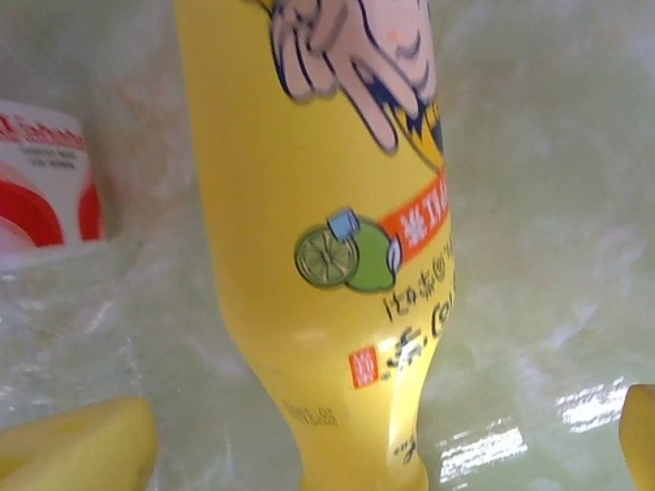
In image pixel coordinates, with x growing rightward, does the yellow bottle seen at (309, 205) have a larger x value than the red-labelled bottle seen at (21, 184)? -> yes
Imagine showing someone this image flipped left-to-right; which object would they see farther right, the yellow bottle seen at (309, 205) or the red-labelled bottle seen at (21, 184)? -> the red-labelled bottle
